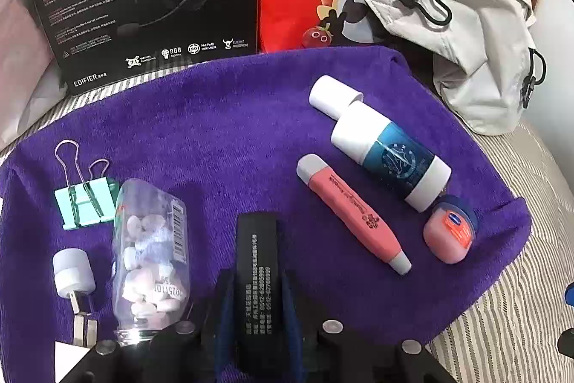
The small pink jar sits 12.1 centimeters from the camera.
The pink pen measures 1.7 centimeters across.
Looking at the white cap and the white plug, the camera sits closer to the white plug.
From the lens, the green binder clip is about 13.4 centimeters away.
